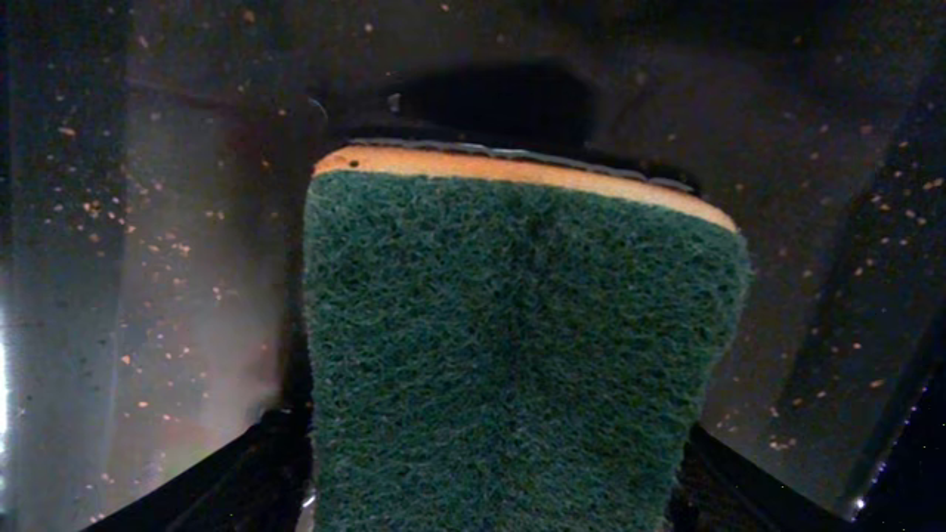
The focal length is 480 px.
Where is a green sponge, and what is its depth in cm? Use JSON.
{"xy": [516, 355], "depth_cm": 7.5}
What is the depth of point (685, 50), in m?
0.075
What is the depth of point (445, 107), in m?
0.076
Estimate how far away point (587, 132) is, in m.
0.078
